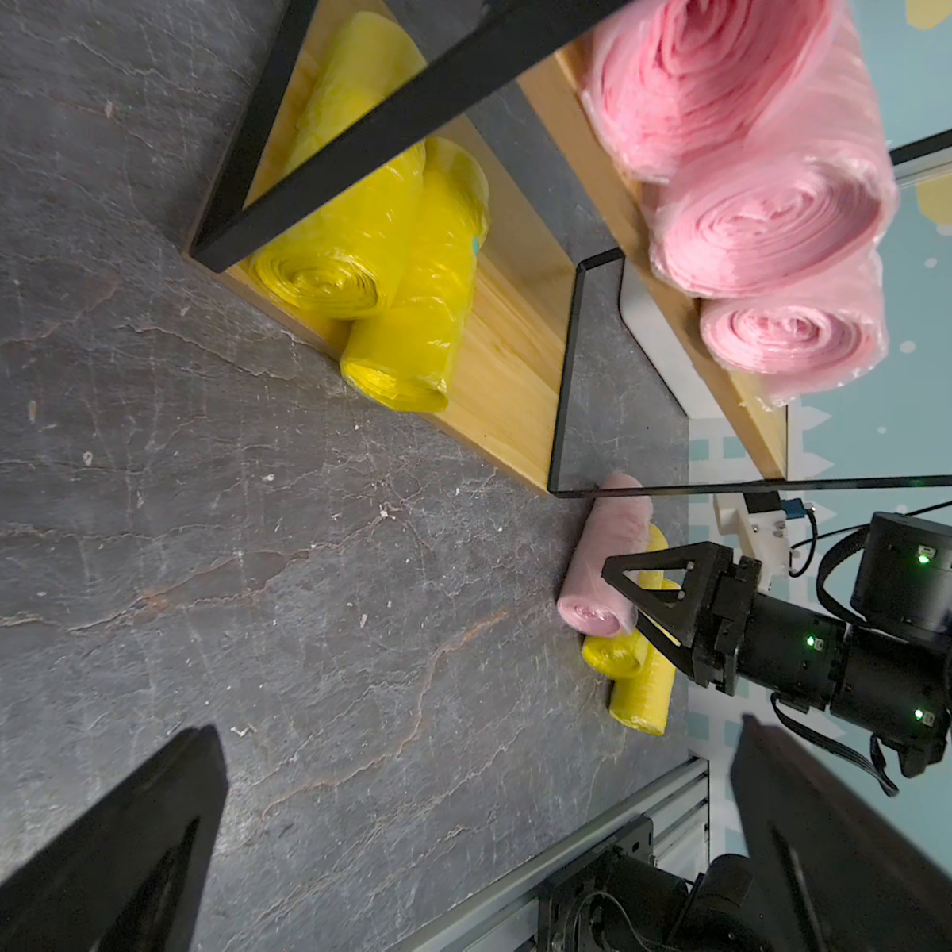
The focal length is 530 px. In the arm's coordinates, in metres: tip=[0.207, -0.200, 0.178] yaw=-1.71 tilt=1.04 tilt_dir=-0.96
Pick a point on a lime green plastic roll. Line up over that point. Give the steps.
Lime green plastic roll: at (403, 345)
Going straight down, the gripper lands at: (471, 762)
Offset right in the image ≈ 0.087 m (measured parallel to the ground, though from here the point appears left of the landing spot)
Offset up in the image ≈ 0.124 m
Image right, in the arm's axes = (cos(yaw), sin(yaw)) = (cos(-1.71), sin(-1.71)) = (-0.139, -0.990)
Image up, in the arm's axes = (-sin(yaw), cos(yaw)) = (0.990, -0.139)
Move = offset right × image right + offset up × image up = 0.087 × (-0.139, -0.990) + 0.124 × (0.990, -0.139) = (0.111, -0.103) m
Goal = tip + move = (0.207, -0.200) + (0.111, -0.103) = (0.318, -0.303) m
Length of the move = √(0.111² + (-0.103)²) = 0.151 m
Already lined up (within 0.02 m)? 0.151 ≥ 0.02, so no
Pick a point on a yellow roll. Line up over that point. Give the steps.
Yellow roll: at (334, 266)
Going straight down, the gripper lands at: (471, 762)
Offset right in the image ≈ 0.044 m (measured parallel to the ground, though from here the point appears left of the landing spot)
Offset up in the image ≈ 0.143 m
Image right, in the arm's axes = (cos(yaw), sin(yaw)) = (cos(-1.71), sin(-1.71)) = (-0.139, -0.990)
Image up, in the arm's axes = (-sin(yaw), cos(yaw)) = (0.990, -0.139)
Move = offset right × image right + offset up × image up = 0.044 × (-0.139, -0.990) + 0.143 × (0.990, -0.139) = (0.135, -0.063) m
Goal = tip + move = (0.207, -0.200) + (0.135, -0.063) = (0.342, -0.263) m
Length of the move = √(0.135² + (-0.063)²) = 0.149 m
Already lined up (within 0.02 m)? 0.149 ≥ 0.02, so no
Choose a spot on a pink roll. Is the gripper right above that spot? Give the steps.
Pink roll: at (593, 609)
Going straight down, the gripper lands at: (471, 762)
Offset right in the image ≈ 0.309 m
Offset up in the image ≈ -0.006 m (measured parallel to the ground, though from here the point appears above the landing spot)
Image right, in the arm's axes = (cos(yaw), sin(yaw)) = (cos(-1.71), sin(-1.71)) = (-0.139, -0.990)
Image up, in the arm's axes = (-sin(yaw), cos(yaw)) = (0.990, -0.139)
Move = offset right × image right + offset up × image up = 0.309 × (-0.139, -0.990) + (-0.006) × (0.990, -0.139) = (-0.049, -0.305) m
Goal = tip + move = (0.207, -0.200) + (-0.049, -0.305) = (0.158, -0.505) m
Length of the move = √((-0.049)² + (-0.305)²) = 0.309 m
Lined up (within 0.02 m)? 0.309 ≥ 0.02, so no
